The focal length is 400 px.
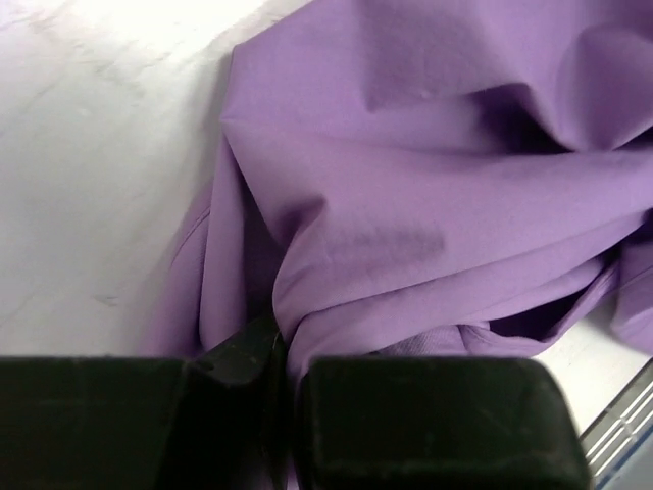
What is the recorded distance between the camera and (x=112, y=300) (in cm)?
12.4

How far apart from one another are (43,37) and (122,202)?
43 mm

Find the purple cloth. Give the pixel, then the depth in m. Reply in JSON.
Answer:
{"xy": [429, 204], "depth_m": 0.123}

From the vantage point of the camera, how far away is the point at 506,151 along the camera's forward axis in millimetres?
153

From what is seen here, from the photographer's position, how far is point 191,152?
118 mm

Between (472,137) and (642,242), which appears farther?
(642,242)

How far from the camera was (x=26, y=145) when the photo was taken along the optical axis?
101 millimetres

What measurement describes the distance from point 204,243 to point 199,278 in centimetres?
1.1

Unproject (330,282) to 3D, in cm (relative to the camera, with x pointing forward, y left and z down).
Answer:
(10.9, -0.3, 0.9)

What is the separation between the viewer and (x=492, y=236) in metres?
0.127

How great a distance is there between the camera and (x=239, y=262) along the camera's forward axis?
0.404 ft

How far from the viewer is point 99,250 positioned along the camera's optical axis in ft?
0.384

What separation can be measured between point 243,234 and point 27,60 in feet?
0.223

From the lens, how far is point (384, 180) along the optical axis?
122mm

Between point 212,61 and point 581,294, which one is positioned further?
point 581,294

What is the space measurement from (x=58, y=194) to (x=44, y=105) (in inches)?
0.90

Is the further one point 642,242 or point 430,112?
point 642,242

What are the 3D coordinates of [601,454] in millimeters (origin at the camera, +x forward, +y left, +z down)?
(345, -246, 179)
